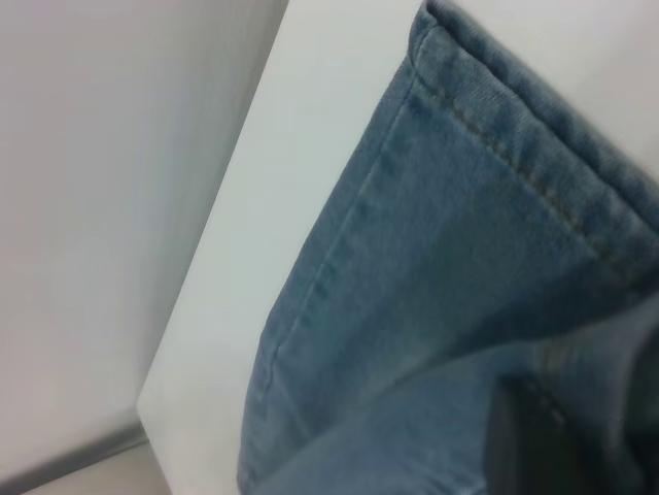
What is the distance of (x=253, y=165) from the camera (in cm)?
33.0

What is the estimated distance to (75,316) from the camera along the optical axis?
21.53 inches

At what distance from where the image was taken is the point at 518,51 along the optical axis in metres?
0.174

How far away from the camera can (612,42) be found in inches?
5.98

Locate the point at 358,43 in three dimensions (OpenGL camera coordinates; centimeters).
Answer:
(1.3, 7.6, -22.8)

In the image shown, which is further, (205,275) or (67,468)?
(67,468)

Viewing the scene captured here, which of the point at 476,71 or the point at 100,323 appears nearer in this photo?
the point at 476,71

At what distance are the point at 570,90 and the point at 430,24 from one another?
0.175 ft

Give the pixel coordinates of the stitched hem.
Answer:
(514, 155)

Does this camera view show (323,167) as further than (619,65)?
Yes

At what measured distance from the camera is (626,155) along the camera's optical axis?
0.158 meters

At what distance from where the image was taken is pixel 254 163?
0.328 meters

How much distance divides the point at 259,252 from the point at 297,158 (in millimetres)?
87

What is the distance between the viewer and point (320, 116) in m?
0.262

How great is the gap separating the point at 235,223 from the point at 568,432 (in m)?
0.293

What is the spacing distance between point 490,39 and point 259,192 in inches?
6.91

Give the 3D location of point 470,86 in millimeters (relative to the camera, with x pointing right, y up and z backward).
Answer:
(45, 52, -196)

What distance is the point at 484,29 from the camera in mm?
182
